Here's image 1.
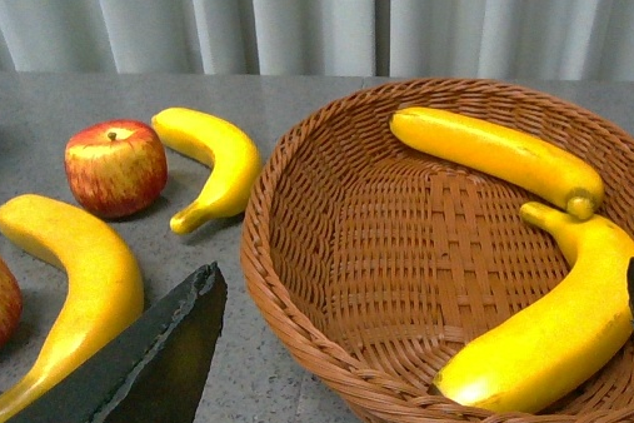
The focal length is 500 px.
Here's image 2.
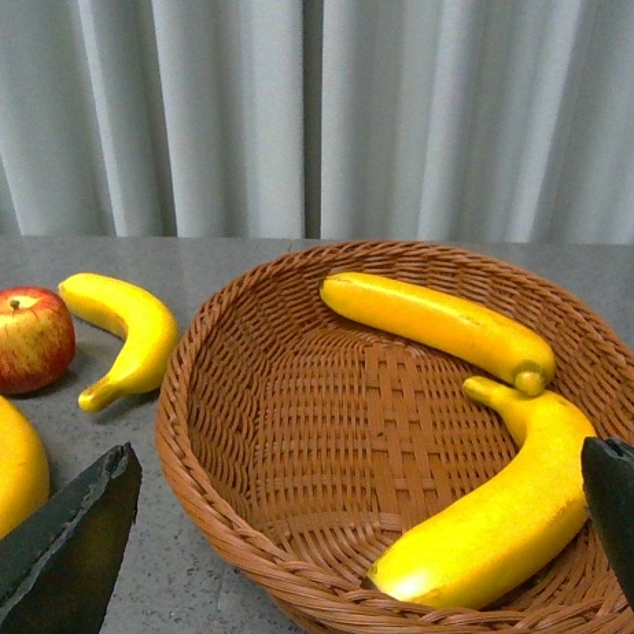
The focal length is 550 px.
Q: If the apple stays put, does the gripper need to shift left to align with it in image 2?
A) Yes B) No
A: A) Yes
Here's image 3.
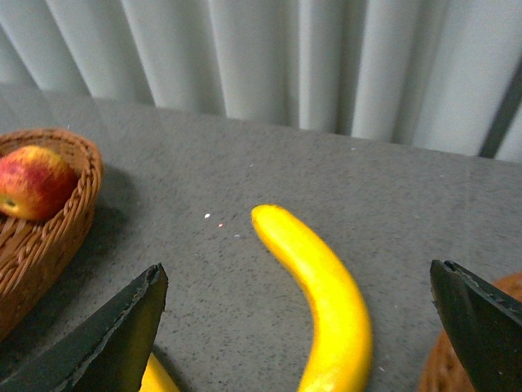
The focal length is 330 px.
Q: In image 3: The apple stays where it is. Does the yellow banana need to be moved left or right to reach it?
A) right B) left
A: B) left
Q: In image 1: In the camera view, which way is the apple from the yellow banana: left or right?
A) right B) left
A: B) left
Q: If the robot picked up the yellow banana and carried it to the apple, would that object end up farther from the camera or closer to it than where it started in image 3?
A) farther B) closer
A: A) farther
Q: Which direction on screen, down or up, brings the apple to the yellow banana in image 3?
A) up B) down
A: B) down
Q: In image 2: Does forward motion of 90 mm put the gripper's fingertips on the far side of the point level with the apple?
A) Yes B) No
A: B) No
